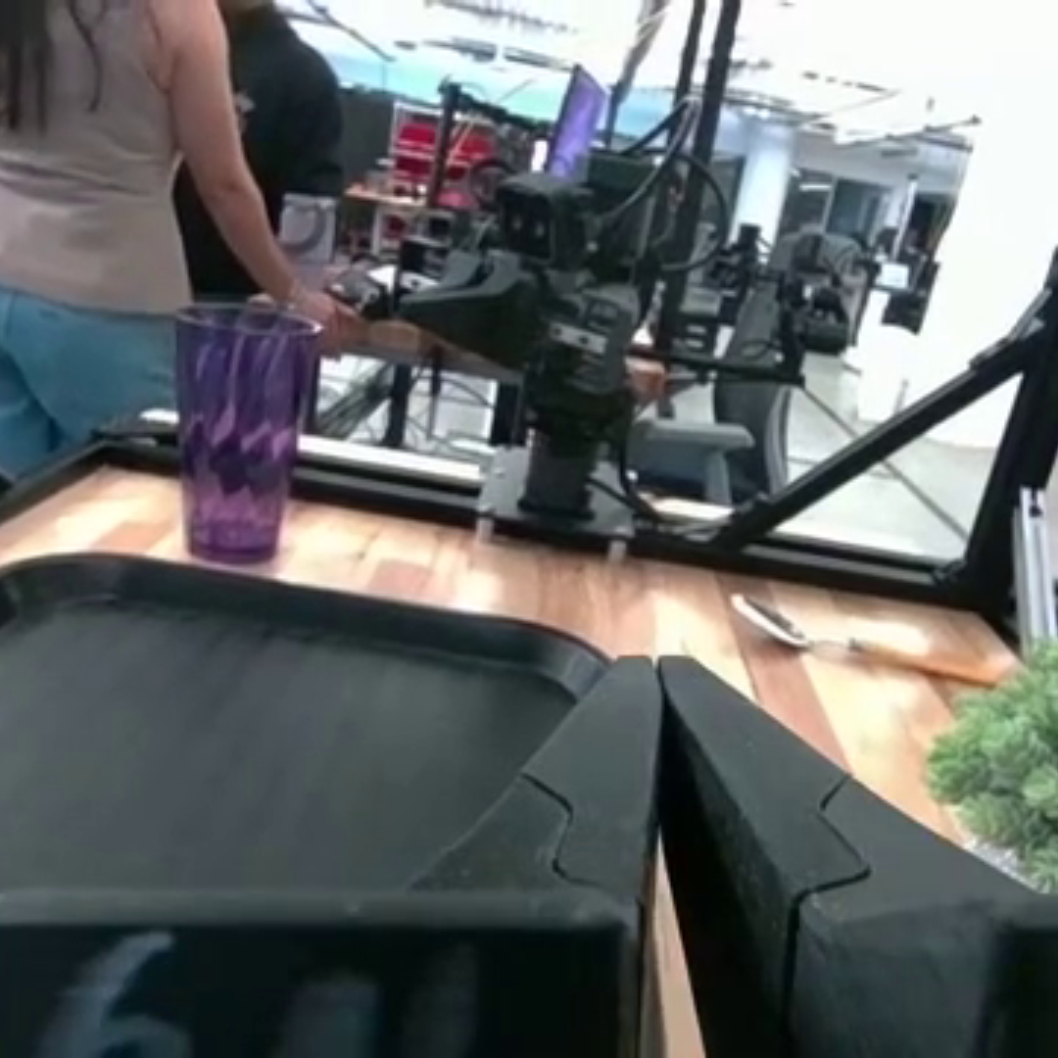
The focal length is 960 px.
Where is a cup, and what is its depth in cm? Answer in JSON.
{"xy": [248, 342], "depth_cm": 58.2}
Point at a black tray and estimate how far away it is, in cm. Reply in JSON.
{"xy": [142, 724], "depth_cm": 44.5}
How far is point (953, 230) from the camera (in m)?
5.208
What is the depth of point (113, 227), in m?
1.324
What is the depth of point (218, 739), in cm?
44.3
